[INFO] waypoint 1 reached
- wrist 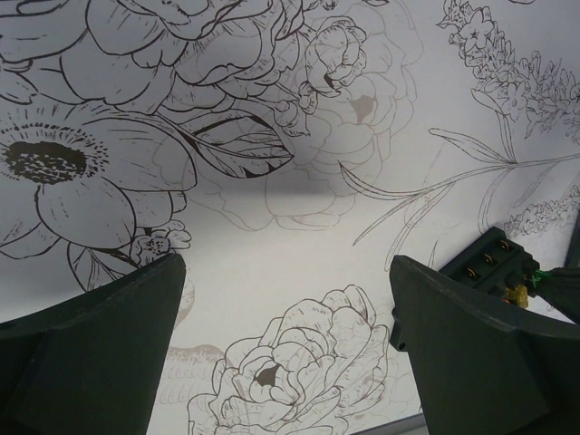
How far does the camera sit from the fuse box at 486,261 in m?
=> Roughly 0.230m.
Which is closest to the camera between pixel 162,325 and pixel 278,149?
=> That's pixel 162,325.
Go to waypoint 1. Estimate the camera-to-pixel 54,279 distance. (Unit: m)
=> It's 0.136m away.
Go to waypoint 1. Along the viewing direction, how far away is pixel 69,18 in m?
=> I'd say 0.110m.
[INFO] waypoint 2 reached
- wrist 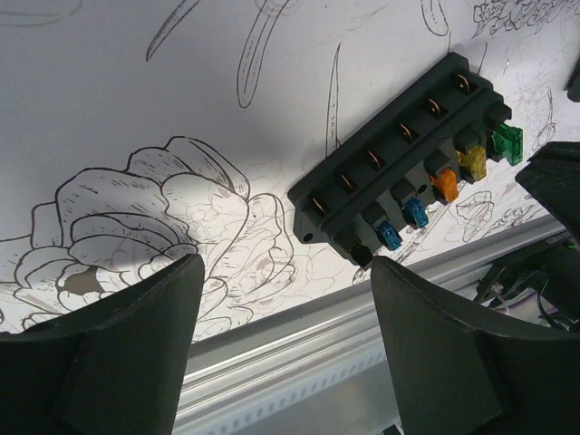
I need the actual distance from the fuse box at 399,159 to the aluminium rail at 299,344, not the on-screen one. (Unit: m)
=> About 0.176m apart.
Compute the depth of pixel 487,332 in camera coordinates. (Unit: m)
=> It's 0.065m away.
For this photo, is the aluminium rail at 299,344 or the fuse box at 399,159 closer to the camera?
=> The fuse box is nearer.
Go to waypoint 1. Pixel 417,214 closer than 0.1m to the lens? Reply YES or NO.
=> NO
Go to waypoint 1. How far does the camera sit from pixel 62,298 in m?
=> About 0.140m from the camera.
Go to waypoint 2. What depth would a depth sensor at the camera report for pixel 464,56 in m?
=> Estimated at 0.154m.
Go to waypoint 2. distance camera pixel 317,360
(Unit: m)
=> It's about 0.299m away.
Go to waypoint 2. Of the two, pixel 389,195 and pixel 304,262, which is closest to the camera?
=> Pixel 389,195.
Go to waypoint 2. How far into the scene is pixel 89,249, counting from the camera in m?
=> About 0.130m.
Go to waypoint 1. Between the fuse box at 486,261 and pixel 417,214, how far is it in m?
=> Around 0.066m.
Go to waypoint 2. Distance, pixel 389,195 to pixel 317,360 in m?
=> That's roughly 0.201m.
